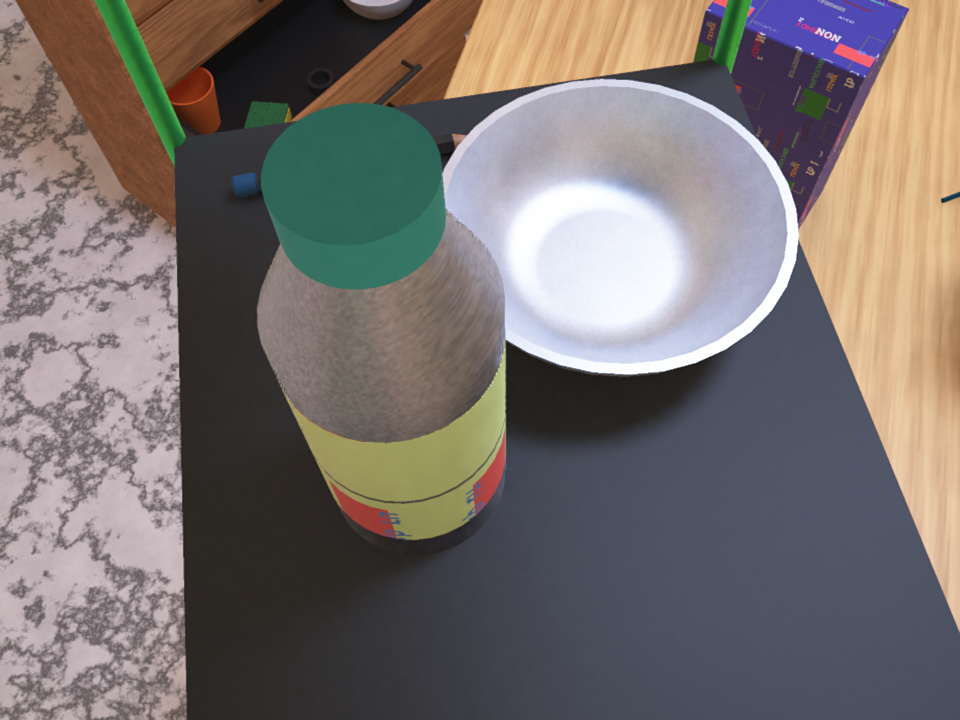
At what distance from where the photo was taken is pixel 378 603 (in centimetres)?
25.6

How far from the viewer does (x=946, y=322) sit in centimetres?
64.0

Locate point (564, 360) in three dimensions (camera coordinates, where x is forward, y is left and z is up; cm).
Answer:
(25.4, -2.3, 0.0)

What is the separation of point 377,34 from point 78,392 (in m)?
0.820

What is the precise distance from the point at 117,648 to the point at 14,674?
0.155 meters

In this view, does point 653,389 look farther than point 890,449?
No

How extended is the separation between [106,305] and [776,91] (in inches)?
56.91

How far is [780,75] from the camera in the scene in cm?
55.1

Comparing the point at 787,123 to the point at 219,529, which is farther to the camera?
the point at 787,123

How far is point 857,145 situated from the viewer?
715mm

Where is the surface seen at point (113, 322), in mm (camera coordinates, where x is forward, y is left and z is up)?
(1698, 670, 69)

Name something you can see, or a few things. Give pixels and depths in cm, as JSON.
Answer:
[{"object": "bowl", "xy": [625, 224], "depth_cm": 30.9}]

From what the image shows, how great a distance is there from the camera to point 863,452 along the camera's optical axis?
273mm

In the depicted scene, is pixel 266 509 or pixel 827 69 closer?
pixel 266 509

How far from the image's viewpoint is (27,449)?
158.3 cm

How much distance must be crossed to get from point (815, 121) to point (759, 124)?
38 mm

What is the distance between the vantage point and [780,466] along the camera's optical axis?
10.69 inches

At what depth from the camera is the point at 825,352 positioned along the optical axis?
289mm
